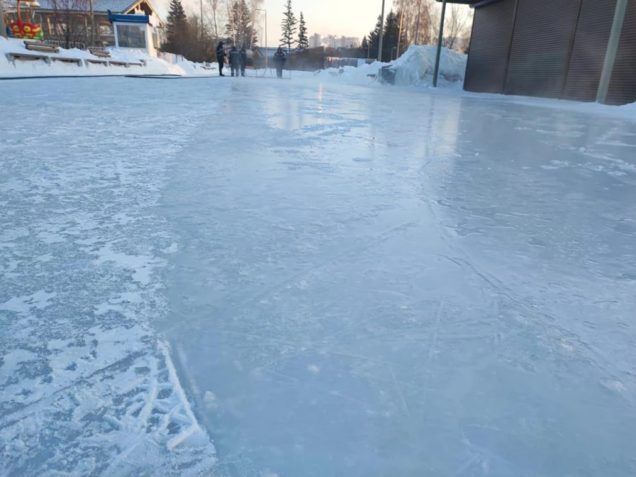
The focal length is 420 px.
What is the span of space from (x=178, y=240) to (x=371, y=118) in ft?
17.2

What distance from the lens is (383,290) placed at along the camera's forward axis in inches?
60.2

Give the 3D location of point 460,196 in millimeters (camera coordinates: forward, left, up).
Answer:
(2694, -910, 267)

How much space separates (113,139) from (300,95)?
796cm

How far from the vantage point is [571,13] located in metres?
11.8

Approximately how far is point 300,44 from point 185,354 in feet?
283

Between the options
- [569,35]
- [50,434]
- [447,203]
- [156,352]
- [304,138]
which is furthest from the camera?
[569,35]

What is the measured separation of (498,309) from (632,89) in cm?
1127

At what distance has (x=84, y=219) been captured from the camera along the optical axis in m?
2.06

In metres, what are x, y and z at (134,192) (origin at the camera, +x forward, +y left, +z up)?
(2.49, 1.08, 0.27)

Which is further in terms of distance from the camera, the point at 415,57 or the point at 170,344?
the point at 415,57

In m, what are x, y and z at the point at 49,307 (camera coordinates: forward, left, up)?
(1.33, 0.84, -0.22)

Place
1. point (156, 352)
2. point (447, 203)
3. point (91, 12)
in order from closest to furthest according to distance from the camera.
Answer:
1. point (156, 352)
2. point (447, 203)
3. point (91, 12)

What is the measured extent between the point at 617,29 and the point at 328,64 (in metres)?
35.2

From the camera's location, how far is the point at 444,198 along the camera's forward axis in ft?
8.69

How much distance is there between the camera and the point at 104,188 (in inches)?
99.3

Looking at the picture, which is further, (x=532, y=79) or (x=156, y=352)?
(x=532, y=79)

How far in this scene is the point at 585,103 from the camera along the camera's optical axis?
1095cm

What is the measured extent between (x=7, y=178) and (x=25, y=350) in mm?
2038

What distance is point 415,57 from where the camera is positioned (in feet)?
67.2

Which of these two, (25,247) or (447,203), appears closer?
(25,247)

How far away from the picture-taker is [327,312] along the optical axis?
1372 mm

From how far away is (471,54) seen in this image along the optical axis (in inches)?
718
